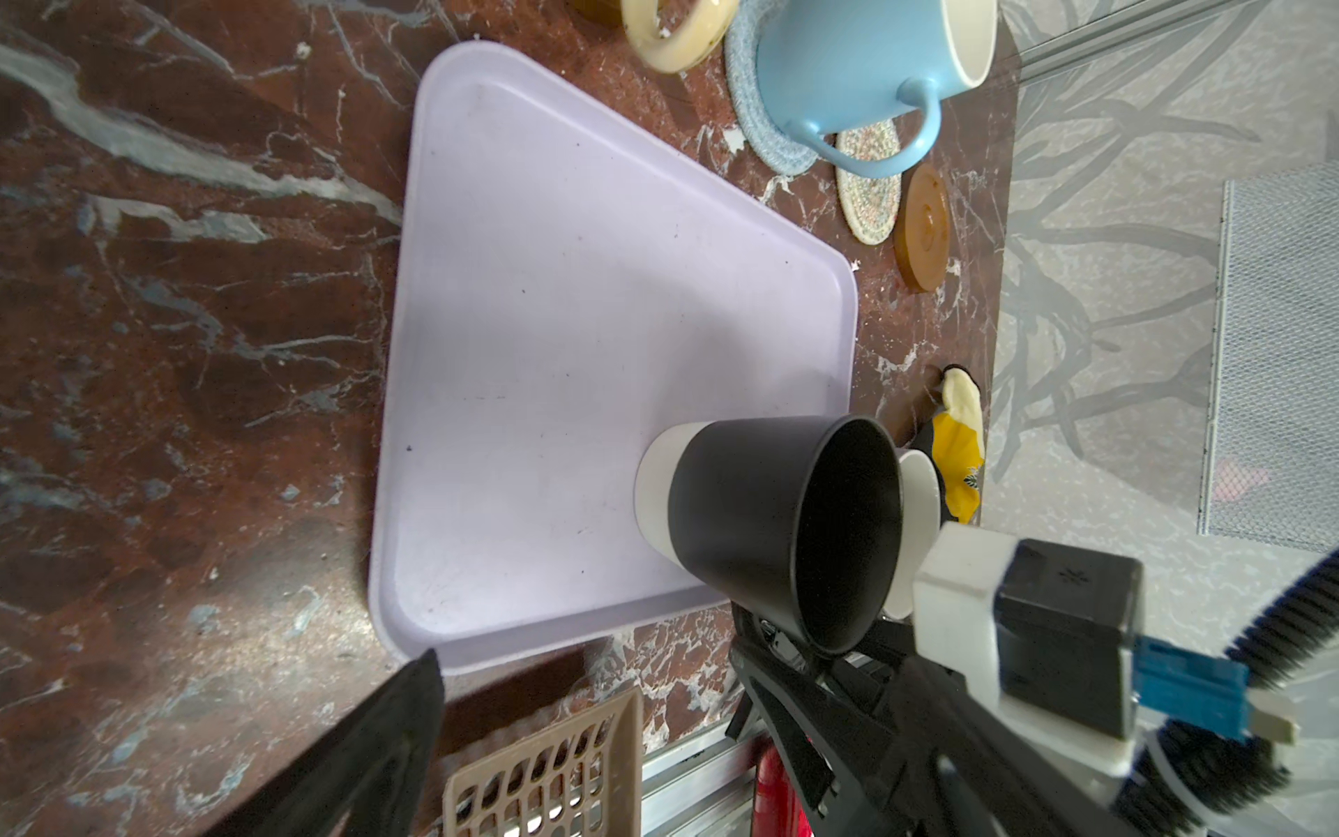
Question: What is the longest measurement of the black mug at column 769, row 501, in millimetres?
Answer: 121 mm

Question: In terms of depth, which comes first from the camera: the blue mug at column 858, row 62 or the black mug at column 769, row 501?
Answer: the black mug

